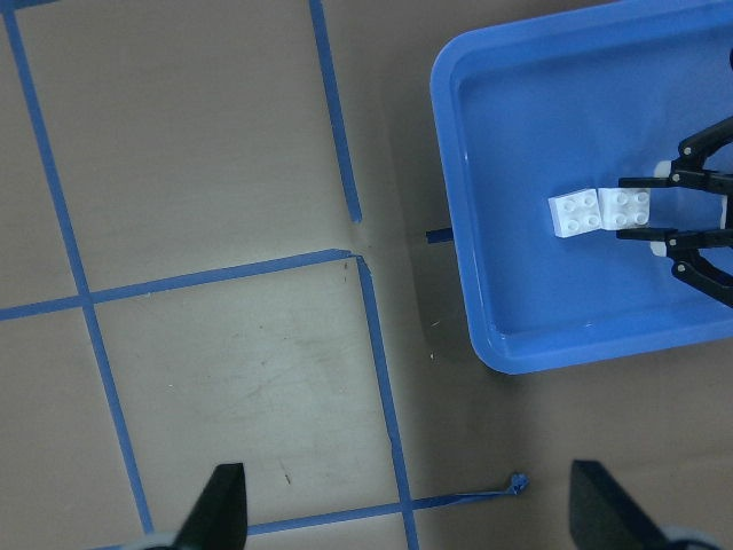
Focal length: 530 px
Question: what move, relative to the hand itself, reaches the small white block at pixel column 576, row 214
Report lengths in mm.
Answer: Travel 148mm right, 77mm up and 268mm forward.

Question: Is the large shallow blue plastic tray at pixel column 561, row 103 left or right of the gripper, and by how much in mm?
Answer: Should be 138mm right.

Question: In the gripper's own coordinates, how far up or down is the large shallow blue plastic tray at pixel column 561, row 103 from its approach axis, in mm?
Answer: It's 164mm up.

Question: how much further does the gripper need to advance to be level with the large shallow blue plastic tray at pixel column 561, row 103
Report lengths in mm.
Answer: 282mm or so.

